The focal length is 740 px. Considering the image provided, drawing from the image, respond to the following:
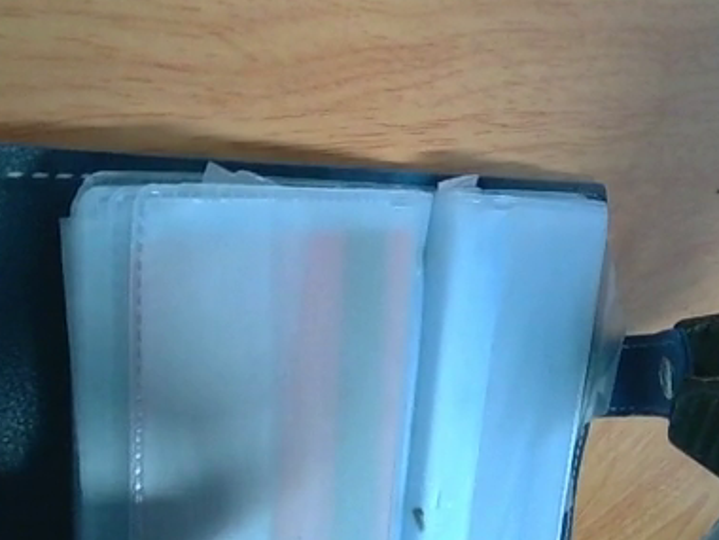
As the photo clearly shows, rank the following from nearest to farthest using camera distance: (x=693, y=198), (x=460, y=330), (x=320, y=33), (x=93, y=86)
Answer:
(x=93, y=86) < (x=320, y=33) < (x=460, y=330) < (x=693, y=198)

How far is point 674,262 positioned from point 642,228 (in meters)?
0.03

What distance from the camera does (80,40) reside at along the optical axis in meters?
0.09

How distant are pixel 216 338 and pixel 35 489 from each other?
29 mm

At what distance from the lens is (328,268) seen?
0.368ft

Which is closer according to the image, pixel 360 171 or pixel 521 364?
pixel 360 171

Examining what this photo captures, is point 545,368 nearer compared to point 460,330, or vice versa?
point 460,330

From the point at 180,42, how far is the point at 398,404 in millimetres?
70

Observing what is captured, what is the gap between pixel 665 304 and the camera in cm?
24.2

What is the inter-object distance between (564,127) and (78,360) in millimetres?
132

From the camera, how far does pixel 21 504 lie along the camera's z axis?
8.4 centimetres

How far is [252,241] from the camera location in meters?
0.10

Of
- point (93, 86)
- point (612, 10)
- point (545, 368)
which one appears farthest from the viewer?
point (612, 10)

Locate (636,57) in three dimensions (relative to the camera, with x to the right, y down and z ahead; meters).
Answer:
(0.072, -0.055, 0.200)

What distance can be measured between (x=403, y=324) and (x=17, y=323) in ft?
0.22

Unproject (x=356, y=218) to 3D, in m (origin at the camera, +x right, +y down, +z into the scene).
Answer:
(-0.001, -0.008, 0.116)

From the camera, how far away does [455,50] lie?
144 mm

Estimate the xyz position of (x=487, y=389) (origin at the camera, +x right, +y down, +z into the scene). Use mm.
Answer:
(25, 24, 148)

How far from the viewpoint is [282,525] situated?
112mm

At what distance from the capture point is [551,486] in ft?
0.58

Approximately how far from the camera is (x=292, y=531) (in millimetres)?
113

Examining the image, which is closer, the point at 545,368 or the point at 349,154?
the point at 349,154

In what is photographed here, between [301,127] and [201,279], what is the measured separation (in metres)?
0.04
